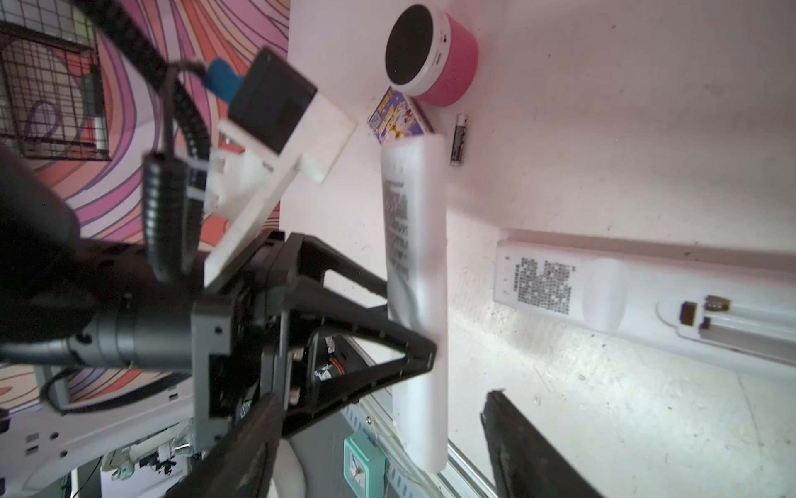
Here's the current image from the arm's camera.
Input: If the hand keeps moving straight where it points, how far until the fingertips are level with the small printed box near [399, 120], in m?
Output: 0.253 meters
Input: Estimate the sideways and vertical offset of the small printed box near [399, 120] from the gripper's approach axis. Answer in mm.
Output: 21 millimeters right and 69 millimeters up
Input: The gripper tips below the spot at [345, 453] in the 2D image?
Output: no
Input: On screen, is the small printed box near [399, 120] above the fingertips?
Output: yes
